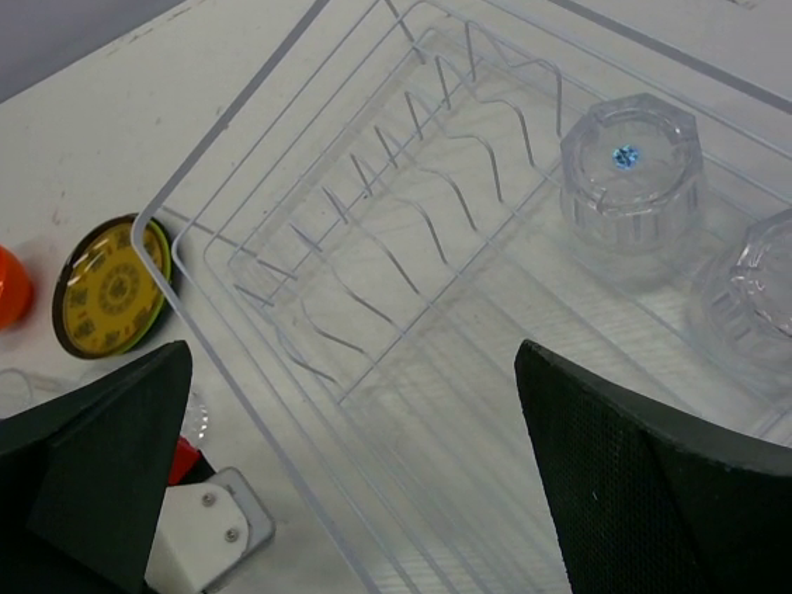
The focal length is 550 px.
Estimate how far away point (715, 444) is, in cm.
7.9
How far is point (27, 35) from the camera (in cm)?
73.7
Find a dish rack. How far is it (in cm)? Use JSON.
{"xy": [372, 260], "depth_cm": 45.2}
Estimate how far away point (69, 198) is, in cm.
66.9
